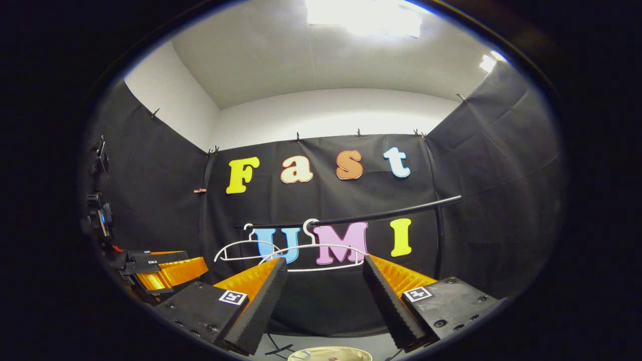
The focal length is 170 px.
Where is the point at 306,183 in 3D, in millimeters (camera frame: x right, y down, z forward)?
(-110, -9, 1077)

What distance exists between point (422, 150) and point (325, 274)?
1301 millimetres

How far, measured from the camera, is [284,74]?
1576 mm

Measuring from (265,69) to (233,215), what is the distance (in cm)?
196.8

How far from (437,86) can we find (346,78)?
1.721 m

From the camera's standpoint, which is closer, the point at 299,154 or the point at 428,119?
the point at 299,154

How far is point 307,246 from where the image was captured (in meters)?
0.459

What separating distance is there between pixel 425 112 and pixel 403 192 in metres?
1.746

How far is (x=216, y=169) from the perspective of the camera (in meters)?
1.104

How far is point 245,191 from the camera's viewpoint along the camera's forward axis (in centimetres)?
104.9

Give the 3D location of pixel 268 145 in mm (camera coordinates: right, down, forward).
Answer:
(-429, -360, 1191)

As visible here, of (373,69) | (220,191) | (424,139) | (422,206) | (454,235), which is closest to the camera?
(422,206)

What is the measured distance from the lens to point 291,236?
94.7 centimetres

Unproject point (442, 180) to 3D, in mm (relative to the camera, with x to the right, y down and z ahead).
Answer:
(908, -40, 967)

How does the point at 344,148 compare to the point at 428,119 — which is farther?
the point at 428,119

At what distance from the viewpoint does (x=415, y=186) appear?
102.6 centimetres

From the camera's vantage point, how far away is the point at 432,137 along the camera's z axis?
111.5 cm

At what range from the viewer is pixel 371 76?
172.1cm

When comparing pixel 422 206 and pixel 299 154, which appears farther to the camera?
pixel 299 154

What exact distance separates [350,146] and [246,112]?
62.77 inches

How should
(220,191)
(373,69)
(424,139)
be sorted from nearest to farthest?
(220,191), (424,139), (373,69)

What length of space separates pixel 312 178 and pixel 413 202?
736 millimetres

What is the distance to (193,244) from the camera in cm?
77.5
